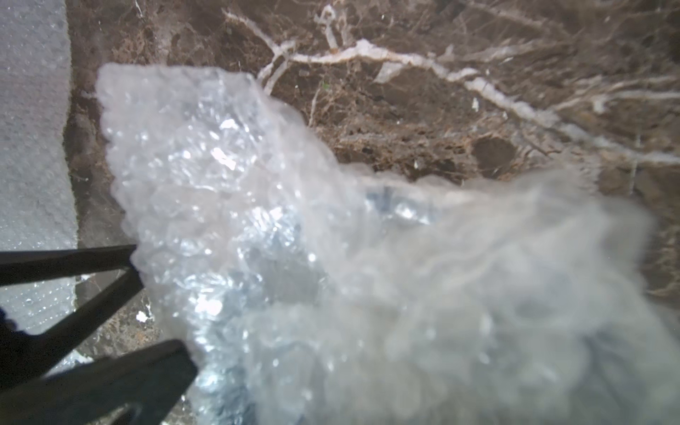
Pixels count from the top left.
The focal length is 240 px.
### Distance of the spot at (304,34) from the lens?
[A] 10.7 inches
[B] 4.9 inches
B

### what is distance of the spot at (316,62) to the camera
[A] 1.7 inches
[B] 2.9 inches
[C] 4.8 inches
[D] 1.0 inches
C

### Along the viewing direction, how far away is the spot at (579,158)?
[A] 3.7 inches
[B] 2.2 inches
A

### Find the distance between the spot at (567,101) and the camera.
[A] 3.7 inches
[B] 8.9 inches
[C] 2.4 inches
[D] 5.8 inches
A

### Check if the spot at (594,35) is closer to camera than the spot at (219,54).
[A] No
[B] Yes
B

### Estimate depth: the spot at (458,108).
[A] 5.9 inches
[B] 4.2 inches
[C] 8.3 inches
B

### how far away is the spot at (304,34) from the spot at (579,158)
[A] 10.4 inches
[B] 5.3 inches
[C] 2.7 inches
B

